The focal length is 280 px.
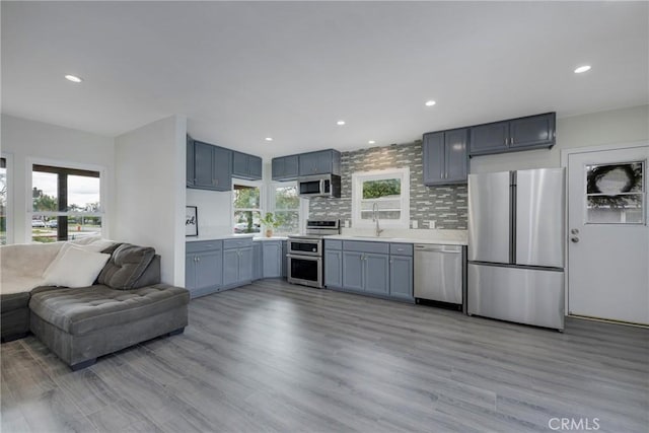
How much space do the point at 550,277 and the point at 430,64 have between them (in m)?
2.62

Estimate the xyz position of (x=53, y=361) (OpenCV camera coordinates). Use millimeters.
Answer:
(-2276, 1216, 2316)

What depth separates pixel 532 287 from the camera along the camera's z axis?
10.2 feet

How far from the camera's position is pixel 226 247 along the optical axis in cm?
452

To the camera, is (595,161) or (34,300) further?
(595,161)

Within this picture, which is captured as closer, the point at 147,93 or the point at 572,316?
the point at 147,93

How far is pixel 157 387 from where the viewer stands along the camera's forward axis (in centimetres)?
197

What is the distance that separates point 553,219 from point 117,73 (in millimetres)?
4565

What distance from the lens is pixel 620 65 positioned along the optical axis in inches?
90.9

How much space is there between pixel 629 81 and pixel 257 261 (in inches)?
212

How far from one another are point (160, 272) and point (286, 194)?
10.1 ft

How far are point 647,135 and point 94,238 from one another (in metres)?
6.83

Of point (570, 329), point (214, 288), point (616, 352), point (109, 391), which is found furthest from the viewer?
point (214, 288)

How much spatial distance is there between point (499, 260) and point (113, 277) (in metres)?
4.42

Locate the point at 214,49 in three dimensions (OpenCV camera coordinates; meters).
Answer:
(-0.82, -1.25, 2.07)

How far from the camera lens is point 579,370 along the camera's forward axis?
2.19 meters

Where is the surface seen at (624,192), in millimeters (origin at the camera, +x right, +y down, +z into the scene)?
(3487, -283, 3213)

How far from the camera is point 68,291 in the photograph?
2.82 metres

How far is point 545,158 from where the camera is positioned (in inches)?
140

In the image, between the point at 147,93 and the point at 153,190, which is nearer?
the point at 147,93

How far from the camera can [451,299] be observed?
3.61m

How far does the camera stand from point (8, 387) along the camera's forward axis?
1955 mm

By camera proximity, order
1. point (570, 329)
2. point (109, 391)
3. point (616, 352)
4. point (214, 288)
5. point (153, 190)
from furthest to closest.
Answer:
point (214, 288) → point (153, 190) → point (570, 329) → point (616, 352) → point (109, 391)
